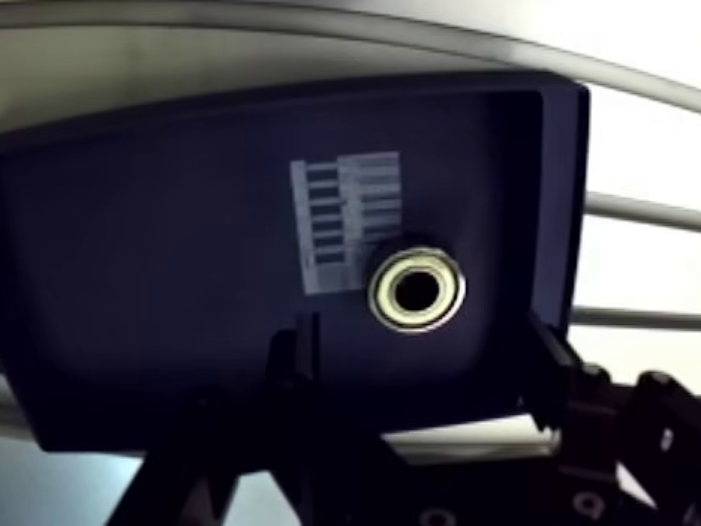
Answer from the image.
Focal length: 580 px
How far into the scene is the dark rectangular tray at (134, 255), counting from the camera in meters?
0.196
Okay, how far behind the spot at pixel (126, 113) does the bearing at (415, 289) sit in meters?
0.036
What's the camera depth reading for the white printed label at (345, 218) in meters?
0.195
